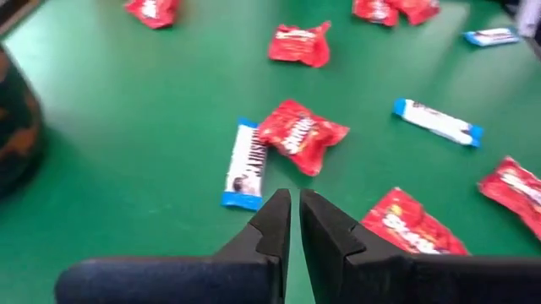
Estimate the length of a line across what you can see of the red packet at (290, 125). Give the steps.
True size: about 6.5 cm
Endpoints: (272, 112), (325, 150)
Apparent size = sqrt((325 - 272)^2 + (150 - 112)^2) = 65 px
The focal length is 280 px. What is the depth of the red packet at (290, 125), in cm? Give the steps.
Depth = focal length * true size / apparent size = 280 * 6.5 / 65 = 28.0 cm
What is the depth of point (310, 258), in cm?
8.6
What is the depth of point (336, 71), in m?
0.342
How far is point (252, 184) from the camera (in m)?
0.238
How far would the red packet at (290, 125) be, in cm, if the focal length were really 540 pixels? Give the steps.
Depth = focal length * true size / apparent size = 540 * 6.5 / 65 = 54.0 cm
